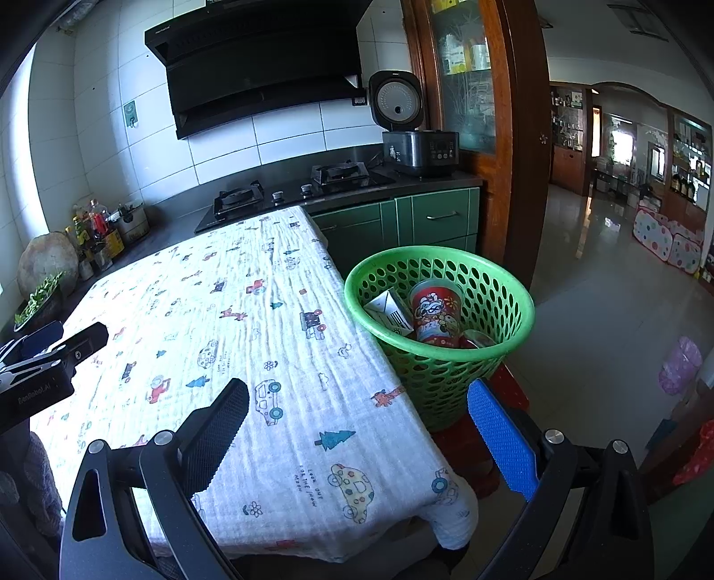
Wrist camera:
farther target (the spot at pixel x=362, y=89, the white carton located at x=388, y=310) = spot at pixel x=362, y=89
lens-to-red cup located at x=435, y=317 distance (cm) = 36.6
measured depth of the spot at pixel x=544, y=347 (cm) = 116.8
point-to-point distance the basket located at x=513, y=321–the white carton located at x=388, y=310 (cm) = 19.3
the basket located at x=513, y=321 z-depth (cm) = 36.3
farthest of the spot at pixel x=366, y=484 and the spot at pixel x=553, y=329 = spot at pixel x=553, y=329
